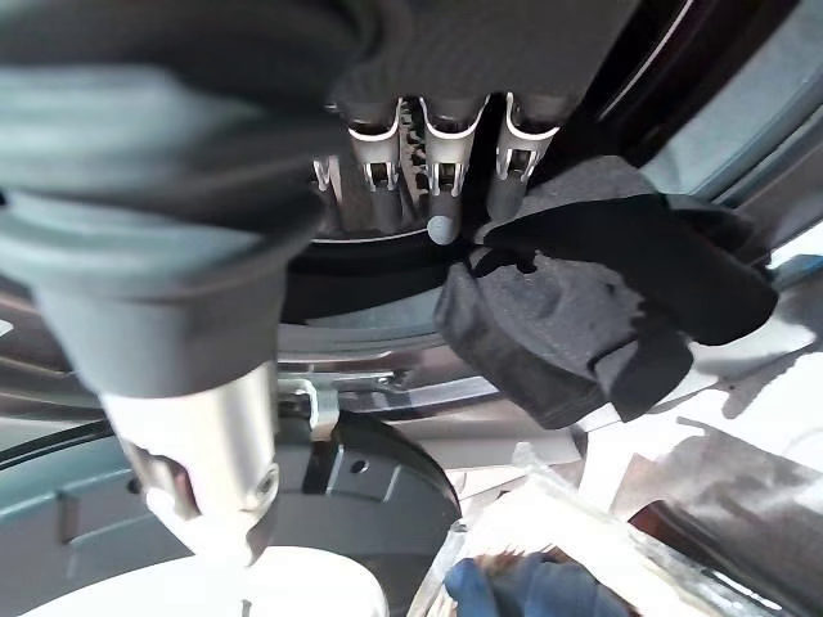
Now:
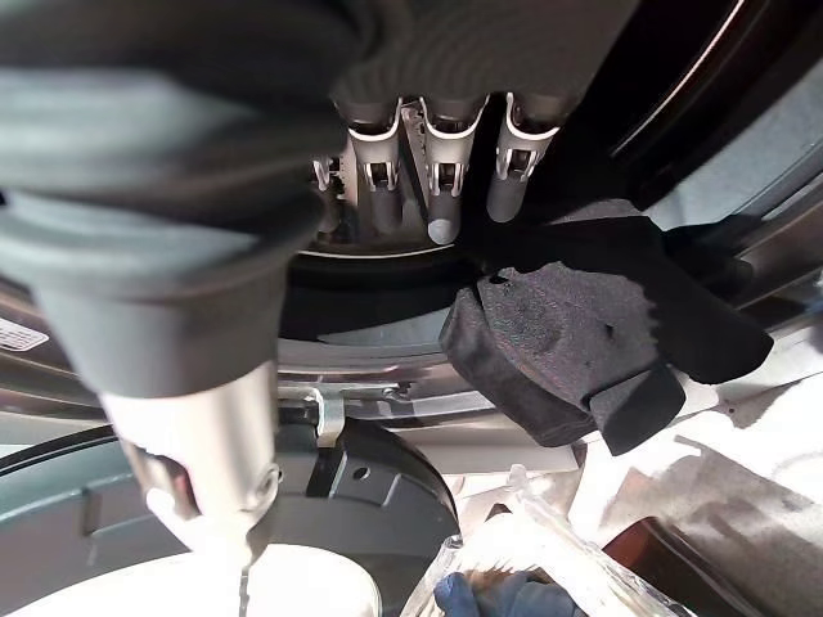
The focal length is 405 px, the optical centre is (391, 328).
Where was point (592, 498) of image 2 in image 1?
[597, 487]
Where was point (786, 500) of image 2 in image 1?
[795, 474]
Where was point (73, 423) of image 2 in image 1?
[42, 424]
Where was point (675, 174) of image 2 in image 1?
[665, 132]
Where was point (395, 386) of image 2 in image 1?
[390, 374]
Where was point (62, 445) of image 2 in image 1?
[36, 447]
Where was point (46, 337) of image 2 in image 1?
[11, 327]
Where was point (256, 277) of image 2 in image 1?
on the gripper
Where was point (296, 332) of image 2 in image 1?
[286, 317]
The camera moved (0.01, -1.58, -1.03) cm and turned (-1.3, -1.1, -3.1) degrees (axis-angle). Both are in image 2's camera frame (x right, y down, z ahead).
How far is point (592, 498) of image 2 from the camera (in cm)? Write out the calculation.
Same point in image 1: (597, 487)
Lens distortion: small
With the camera's turn undone = (597, 487) rotated by (1.3, 1.1, 3.1) degrees = (596, 489)
Parallax in y = 489 - 498 = -9 px, too small to triangulate
Depth: about 55.2 cm
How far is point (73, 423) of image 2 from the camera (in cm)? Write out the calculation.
Same point in image 1: (42, 424)
Lens distortion: small
With the camera's turn undone = (42, 424) rotated by (1.3, 1.1, 3.1) degrees = (53, 395)
Parallax in y = 395 - 423 = -28 px
Pixels from centre = 395 - 328 = 67 px
Depth = (focal length * move down - pixels from centre * move ahead) / parallax = (405 * (-1.58) - 67 * (-1.03)) / (-28) = (-639.9 - (-69.01)) / (-28) = -570.89 / (-28) = 20.4 cm
